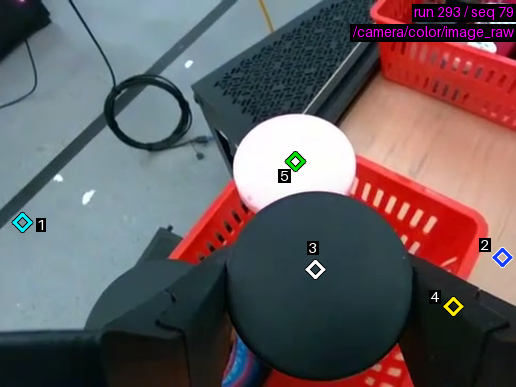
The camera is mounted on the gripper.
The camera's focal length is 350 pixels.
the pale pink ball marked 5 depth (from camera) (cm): 12
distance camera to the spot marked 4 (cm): 7
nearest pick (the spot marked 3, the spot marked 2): spot marked 3
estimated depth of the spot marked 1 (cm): 133
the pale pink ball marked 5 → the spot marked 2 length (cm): 15
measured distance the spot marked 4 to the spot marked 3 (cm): 3
